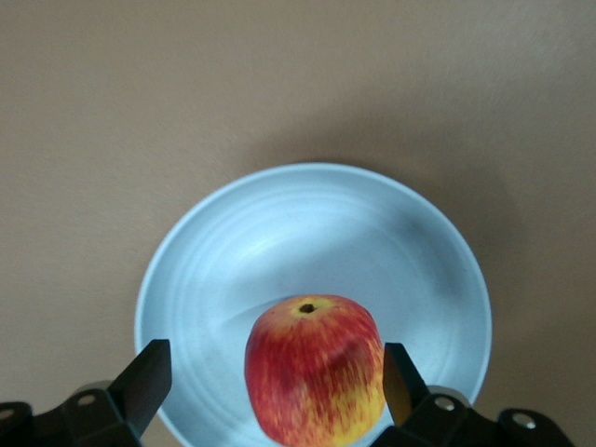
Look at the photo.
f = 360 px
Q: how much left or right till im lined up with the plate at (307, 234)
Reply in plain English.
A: Measured sideways from the fingers, the position of the plate at (307, 234) is 1.4 cm to the right.
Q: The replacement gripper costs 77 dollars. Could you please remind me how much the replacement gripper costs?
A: 77 dollars.
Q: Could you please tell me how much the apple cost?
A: I'm sorry, but I can't tell the apple's price from a photo.
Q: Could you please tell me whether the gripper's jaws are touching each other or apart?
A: They are apart.
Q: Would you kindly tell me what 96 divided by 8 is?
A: It is 12.
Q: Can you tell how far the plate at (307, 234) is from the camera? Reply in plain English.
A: The depth of the plate at (307, 234) is 21.2 cm.
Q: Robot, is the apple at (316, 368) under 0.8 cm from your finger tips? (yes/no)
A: No
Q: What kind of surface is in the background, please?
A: A plain, brownish-tan surface.
